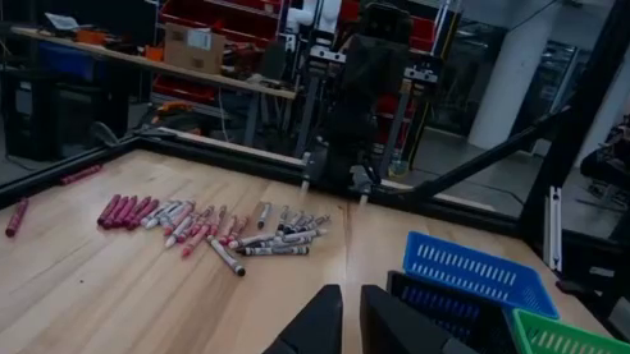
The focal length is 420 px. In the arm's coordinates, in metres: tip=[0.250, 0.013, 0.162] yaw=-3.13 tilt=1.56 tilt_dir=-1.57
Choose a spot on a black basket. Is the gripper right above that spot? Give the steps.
Black basket: at (468, 315)
Going straight down, the gripper lands: below the picture
Offset right in the picture ≈ 0.163 m
Offset up in the picture ≈ 0.246 m
Picture right, in the arm's axes = (cos(yaw), sin(yaw)) = (cos(-3.13), sin(-3.13)) = (-1.000, -0.012)
Picture up, in the arm's axes = (-sin(yaw), cos(yaw)) = (0.012, -1.000)
Move = offset right · picture right + offset up · picture up = 0.163 · (-1.000, -0.012) + 0.246 · (0.012, -1.000) = (-0.160, -0.248) m
Target = tip + move = (0.250, 0.013) + (-0.160, -0.248) = (0.090, -0.235) m
Distance to move = √((-0.160)² + (-0.248)²) = 0.295 m
Lined up (within 0.02 m)? 0.295 ≥ 0.02, so no
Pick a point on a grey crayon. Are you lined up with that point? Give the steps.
Grey crayon: at (297, 249)
Going straight down, the gripper lands: below the picture
Offset right in the picture ≈ -0.005 m
Offset up in the picture ≈ 0.374 m
Picture right, in the arm's axes = (cos(yaw), sin(yaw)) = (cos(-3.13), sin(-3.13)) = (-1.000, -0.012)
Picture up, in the arm's axes = (-sin(yaw), cos(yaw)) = (0.012, -1.000)
Move = offset right · picture right + offset up · picture up = -0.005 · (-1.000, -0.012) + 0.374 · (0.012, -1.000) = (0.009, -0.374) m
Target = tip + move = (0.250, 0.013) + (0.009, -0.374) = (0.259, -0.361) m
Distance to move = √(0.009² + (-0.374)²) = 0.374 m
Lined up (within 0.02 m)? 0.374 ≥ 0.02, so no
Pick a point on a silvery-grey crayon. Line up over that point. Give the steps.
Silvery-grey crayon: at (220, 251)
Going straight down, the gripper lands: below the picture
Offset right in the picture ≈ -0.090 m
Offset up in the picture ≈ 0.333 m
Picture right, in the arm's axes = (cos(yaw), sin(yaw)) = (cos(-3.13), sin(-3.13)) = (-1.000, -0.012)
Picture up, in the arm's axes = (-sin(yaw), cos(yaw)) = (0.012, -1.000)
Move = offset right · picture right + offset up · picture up = -0.090 · (-1.000, -0.012) + 0.333 · (0.012, -1.000) = (0.094, -0.332) m
Target = tip + move = (0.250, 0.013) + (0.094, -0.332) = (0.344, -0.319) m
Distance to move = √(0.094² + (-0.332)²) = 0.345 m
Lined up before moving (within 0.02 m)? 0.345 ≥ 0.02, so no
